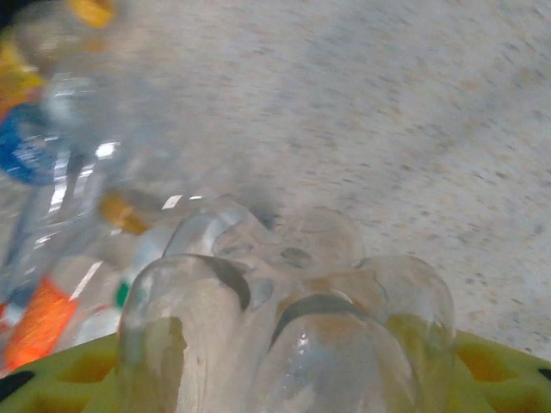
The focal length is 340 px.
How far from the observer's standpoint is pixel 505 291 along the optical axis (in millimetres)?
142

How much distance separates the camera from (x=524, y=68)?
0.14 metres

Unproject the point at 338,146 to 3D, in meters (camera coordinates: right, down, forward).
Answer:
(0.034, -0.035, 0.187)

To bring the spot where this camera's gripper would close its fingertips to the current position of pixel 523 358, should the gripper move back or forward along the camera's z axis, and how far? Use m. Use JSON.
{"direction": "back", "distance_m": 0.026}

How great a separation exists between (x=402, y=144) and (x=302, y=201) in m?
0.06

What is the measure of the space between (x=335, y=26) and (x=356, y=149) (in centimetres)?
7.5

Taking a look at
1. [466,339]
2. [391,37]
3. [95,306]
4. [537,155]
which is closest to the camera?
[466,339]

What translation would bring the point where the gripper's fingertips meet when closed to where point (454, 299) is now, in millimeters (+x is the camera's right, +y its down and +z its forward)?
(79, 6, 59)

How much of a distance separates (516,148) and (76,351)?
17.3cm

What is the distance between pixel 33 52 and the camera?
284 mm

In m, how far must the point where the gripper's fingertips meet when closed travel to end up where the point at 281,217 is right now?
0.11

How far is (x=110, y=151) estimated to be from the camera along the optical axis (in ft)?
0.90

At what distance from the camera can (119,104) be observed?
298 mm

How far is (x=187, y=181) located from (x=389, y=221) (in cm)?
14.6

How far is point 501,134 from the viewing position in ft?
0.48

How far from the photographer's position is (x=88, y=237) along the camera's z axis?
0.24 m

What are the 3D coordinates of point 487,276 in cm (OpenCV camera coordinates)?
(9.2, 2.9, 14.6)

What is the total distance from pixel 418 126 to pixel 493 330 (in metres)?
0.10

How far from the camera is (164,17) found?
0.28 m

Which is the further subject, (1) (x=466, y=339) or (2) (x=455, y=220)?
(2) (x=455, y=220)

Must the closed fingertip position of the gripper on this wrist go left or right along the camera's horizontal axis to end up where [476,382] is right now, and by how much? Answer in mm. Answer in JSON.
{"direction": "right", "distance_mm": 34}

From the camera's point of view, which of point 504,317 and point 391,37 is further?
point 391,37

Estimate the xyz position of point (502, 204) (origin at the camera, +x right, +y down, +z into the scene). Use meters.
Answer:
(0.098, -0.002, 0.145)

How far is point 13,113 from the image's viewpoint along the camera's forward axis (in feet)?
0.90

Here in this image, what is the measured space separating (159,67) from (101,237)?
0.468 ft

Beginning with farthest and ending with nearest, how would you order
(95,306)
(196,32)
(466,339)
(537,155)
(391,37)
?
(196,32), (95,306), (391,37), (537,155), (466,339)
